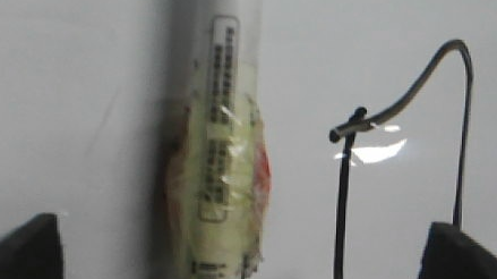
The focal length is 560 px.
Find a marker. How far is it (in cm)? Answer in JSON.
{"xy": [217, 192], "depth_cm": 11.7}
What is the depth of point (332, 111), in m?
0.164
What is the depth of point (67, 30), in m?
0.122
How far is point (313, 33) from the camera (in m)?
0.160
